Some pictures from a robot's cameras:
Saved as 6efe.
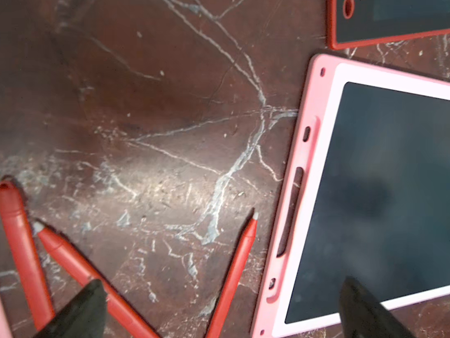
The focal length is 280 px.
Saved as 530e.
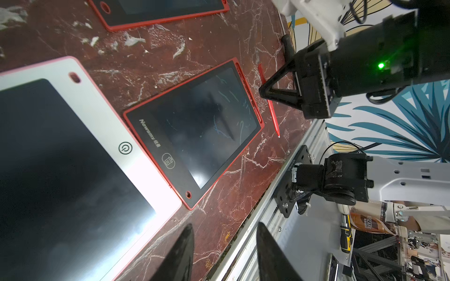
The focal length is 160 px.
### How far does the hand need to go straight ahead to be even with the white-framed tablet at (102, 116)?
roughly 9.1 centimetres

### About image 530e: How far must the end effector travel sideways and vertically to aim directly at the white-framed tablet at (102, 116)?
left by 12.5 centimetres and up by 3.5 centimetres

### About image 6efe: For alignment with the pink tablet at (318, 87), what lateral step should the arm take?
right by 5.5 centimetres

